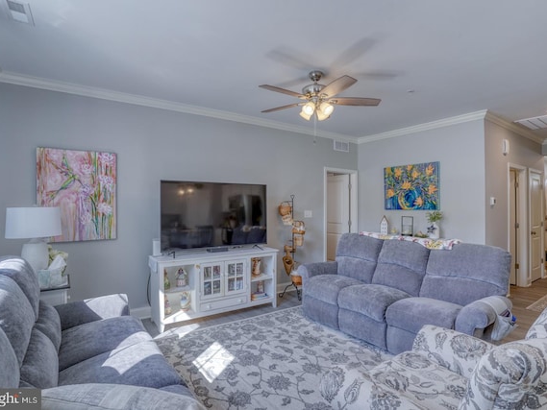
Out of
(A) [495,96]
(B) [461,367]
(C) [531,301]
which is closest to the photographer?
(B) [461,367]

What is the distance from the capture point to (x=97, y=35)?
2356mm

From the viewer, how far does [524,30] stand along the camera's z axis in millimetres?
2199

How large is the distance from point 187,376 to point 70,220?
2059mm

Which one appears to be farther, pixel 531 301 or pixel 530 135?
pixel 530 135

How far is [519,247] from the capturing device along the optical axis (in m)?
5.10

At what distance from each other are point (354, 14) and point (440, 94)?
77.6 inches

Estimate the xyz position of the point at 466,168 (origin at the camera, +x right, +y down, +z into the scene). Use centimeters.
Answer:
(269, -51, 429)

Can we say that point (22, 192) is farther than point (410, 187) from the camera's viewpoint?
No

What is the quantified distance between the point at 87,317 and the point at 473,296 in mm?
3122

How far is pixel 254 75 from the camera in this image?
9.99ft

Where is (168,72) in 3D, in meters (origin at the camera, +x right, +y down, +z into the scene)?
(-0.99, -1.25, 2.99)

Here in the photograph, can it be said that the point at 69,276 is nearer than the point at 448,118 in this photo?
Yes

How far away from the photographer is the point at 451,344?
1.71 metres

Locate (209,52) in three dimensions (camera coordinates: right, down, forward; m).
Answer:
(-0.53, -1.26, 2.61)

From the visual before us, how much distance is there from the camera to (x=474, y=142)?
13.8 ft

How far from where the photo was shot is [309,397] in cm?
218

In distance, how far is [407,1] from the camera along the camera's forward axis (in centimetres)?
192

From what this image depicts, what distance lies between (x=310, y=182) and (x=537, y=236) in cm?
424

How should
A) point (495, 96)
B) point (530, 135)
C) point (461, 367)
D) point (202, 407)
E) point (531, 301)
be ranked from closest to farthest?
point (202, 407) → point (461, 367) → point (495, 96) → point (531, 301) → point (530, 135)

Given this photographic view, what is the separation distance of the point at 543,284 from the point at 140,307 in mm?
6337

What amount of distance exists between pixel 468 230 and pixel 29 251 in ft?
16.4

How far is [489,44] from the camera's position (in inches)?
94.7
